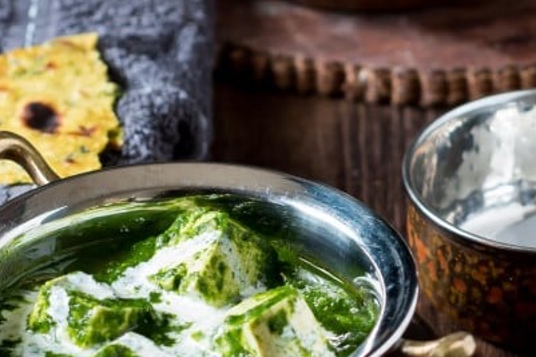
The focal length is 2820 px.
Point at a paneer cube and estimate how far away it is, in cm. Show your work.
Location: (211, 258)
Endpoints: (157, 249), (270, 268)
Size in the image = √((270 − 157)² + (268 − 249)²) = 115 px
Real size ≈ 3.3 cm
Depth = focal length × real size / size in the image = 2820 × 3.3 / 115 = 80.9 cm
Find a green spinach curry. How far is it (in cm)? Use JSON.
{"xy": [181, 318], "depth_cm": 79.2}
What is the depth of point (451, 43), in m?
1.06
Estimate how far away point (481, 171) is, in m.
0.94
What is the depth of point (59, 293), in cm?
80.1
